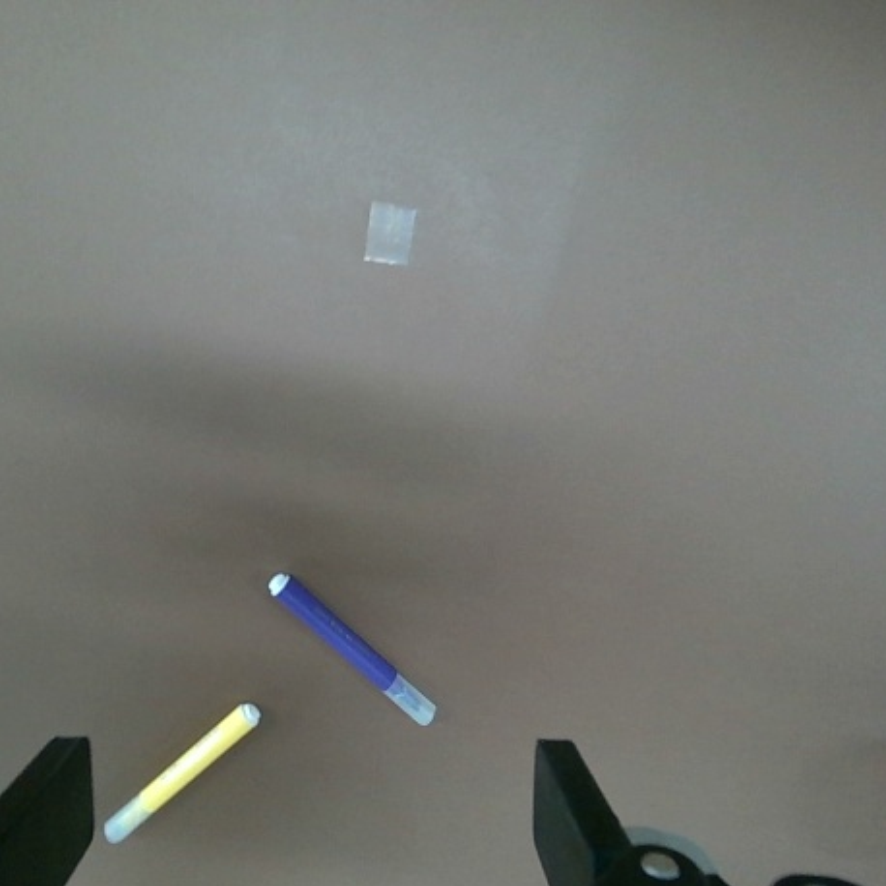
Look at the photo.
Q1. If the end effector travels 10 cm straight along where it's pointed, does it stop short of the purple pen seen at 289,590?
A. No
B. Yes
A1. B. Yes

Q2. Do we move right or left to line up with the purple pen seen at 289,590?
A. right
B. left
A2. B. left

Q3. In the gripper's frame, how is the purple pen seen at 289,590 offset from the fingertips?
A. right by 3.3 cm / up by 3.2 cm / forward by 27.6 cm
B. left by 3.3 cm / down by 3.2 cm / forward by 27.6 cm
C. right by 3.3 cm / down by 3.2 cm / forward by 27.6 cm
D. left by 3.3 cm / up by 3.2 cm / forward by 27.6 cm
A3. B. left by 3.3 cm / down by 3.2 cm / forward by 27.6 cm

